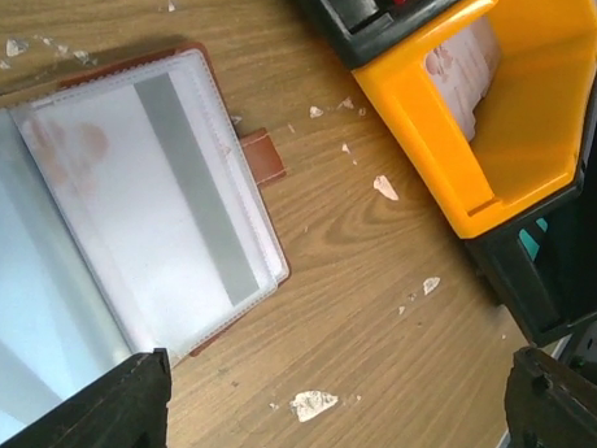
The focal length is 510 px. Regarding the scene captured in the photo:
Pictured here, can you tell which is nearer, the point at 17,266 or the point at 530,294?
the point at 17,266

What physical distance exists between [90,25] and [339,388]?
0.617ft

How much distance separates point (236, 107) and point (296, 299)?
0.289 ft

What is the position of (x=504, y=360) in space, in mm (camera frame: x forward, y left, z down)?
(371, -152, 101)

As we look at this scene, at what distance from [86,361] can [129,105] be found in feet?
0.263

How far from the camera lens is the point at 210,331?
187mm

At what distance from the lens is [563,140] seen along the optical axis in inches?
10.80

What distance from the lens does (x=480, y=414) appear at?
0.343 m

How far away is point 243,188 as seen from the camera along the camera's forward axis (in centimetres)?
19.3

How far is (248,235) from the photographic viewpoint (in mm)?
196

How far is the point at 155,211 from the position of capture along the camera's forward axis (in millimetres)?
172

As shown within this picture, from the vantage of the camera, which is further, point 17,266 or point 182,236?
point 182,236

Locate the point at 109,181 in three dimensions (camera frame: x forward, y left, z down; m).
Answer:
(0.162, 0.059, -0.013)

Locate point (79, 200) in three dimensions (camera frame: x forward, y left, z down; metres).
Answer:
(0.156, 0.065, -0.007)

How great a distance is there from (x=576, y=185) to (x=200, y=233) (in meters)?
0.205

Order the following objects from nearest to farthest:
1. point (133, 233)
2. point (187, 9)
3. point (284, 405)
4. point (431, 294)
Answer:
point (133, 233), point (187, 9), point (284, 405), point (431, 294)

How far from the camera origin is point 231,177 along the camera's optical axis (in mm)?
190

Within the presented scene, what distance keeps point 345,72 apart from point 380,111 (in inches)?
1.52

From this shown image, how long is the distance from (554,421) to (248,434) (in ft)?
0.524

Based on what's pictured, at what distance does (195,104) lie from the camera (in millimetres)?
180

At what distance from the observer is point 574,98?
0.291 m

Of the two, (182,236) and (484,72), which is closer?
(182,236)

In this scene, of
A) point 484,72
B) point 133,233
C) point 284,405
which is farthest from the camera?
point 484,72
